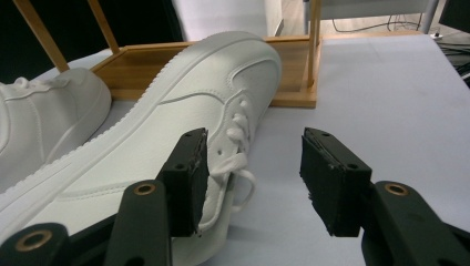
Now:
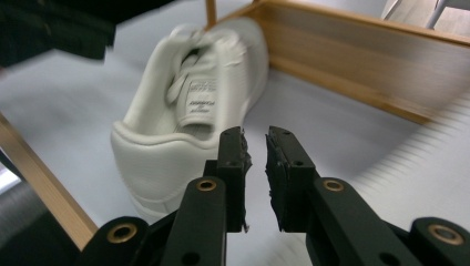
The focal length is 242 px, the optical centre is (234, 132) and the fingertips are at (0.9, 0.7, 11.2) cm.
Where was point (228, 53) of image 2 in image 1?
[5, 92]
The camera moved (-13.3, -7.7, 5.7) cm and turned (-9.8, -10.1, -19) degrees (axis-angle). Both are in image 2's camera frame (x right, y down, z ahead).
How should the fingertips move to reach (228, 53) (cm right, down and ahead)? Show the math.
Match in image 1: (5, 92)
Lens distortion: small
With the camera's turn undone = (5, 92) rotated by (9.8, 10.1, 19) degrees = (92, -6)
Parallax in x = 92 - 228 = -136 px
Pixels from centre = 92 - 234 = -142 px
Depth = (focal length × move right - pixels from centre × move ahead) / parallax = (242 × (-13.3) - (-142) × 5.7) / (-136) = (-3218.6 - (-809.4)) / (-136) = -2409.2 / (-136) = 17.7 cm
Right of the camera = (x - centre x) × depth / focal length = (228 - 234) × 17.7 / 242 = -0.4 cm
Down from the camera = (y - centre y) × depth / focal length = (53 - 132) × 17.7 / 242 = -5.8 cm
From the fingertips = (right, down, depth) - fingertips = (-0.4, -5.8, 17.7) - (0.9, 0.7, 11.2) = (-1.3, -6.5, 6.5) cm
Would closing now pinch that exact spot? no
